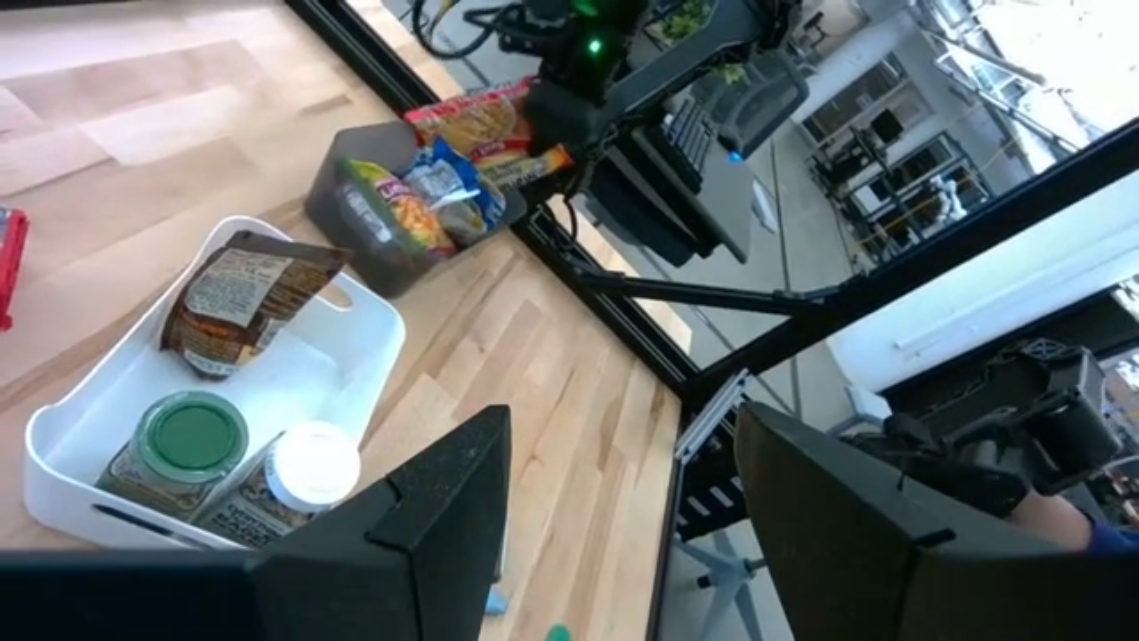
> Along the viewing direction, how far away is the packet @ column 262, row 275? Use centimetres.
The packet @ column 262, row 275 sits 35.3 centimetres from the camera.
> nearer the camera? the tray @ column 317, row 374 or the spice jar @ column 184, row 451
In this photo, of the tray @ column 317, row 374 and the spice jar @ column 184, row 451, the one closer to the camera is the spice jar.
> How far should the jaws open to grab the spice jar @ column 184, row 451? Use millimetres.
The width of the spice jar @ column 184, row 451 is 40 millimetres.
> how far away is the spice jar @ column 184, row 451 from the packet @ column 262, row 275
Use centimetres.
As the crow flies, the packet @ column 262, row 275 to the spice jar @ column 184, row 451 is 13.4 centimetres.
